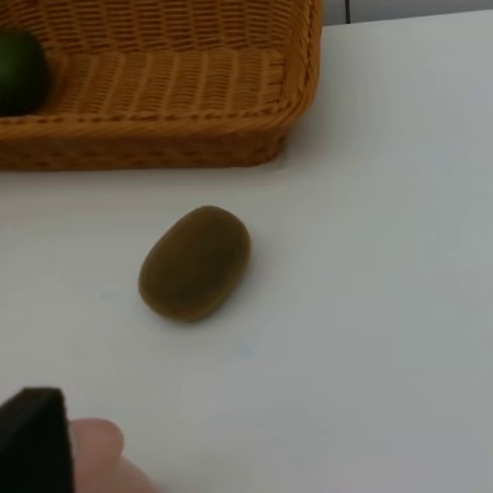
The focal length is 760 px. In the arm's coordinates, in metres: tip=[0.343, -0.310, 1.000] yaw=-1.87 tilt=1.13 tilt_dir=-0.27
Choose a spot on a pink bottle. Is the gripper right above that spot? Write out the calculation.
Pink bottle: pixel (112, 473)
Where the gripper would land: below the image
Offset right in the image ≈ -0.099 m
Offset up in the image ≈ 0.092 m
Image right, in the arm's axes = (cos(yaw), sin(yaw)) = (cos(-1.87), sin(-1.87)) = (-0.295, -0.956)
Image up, in the arm's axes = (-sin(yaw), cos(yaw)) = (0.956, -0.295)
Move = offset right × image right + offset up × image up = -0.099 × (-0.295, -0.956) + 0.092 × (0.956, -0.295) = (0.117, 0.068) m
Target = tip + move = (0.343, -0.310) + (0.117, 0.068) = (0.460, -0.242) m
Length of the move = √(0.117² + 0.068²) = 0.135 m
Lined up (within 0.02 m)? 0.135 ≥ 0.02, so no
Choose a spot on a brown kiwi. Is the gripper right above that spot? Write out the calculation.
Brown kiwi: pixel (194, 262)
Where the gripper would land: below the image
Offset right in the image ≈ -0.078 m
Offset up in the image ≈ 0.231 m
Image right, in the arm's axes = (cos(yaw), sin(yaw)) = (cos(-1.87), sin(-1.87)) = (-0.295, -0.956)
Image up, in the arm's axes = (-sin(yaw), cos(yaw)) = (0.956, -0.295)
Move = offset right × image right + offset up × image up = -0.078 × (-0.295, -0.956) + 0.231 × (0.956, -0.295) = (0.244, 0.006) m
Target = tip + move = (0.343, -0.310) + (0.244, 0.006) = (0.587, -0.304) m
Length of the move = √(0.244² + 0.006²) = 0.244 m
Lined up (within 0.02 m)? 0.244 ≥ 0.02, so no
